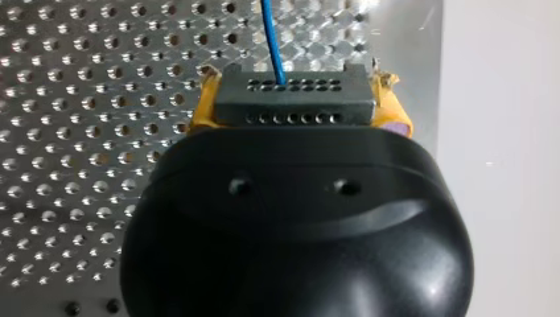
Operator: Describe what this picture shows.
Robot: A rounded black part with two small holes is in front of a dark grey block with rows of holes and a blue wire, above a shiny metal surface full of holes.
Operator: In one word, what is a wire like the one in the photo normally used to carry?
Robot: Electricity
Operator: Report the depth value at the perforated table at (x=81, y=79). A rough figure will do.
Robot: 0.28 m
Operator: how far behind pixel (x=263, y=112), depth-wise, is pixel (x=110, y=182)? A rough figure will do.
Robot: 0.17 m
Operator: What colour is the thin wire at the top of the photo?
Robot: The wire is blue.
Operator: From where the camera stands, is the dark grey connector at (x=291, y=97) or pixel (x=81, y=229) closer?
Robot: the dark grey connector at (x=291, y=97)
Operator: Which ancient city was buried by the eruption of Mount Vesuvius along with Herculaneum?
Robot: Pompeii
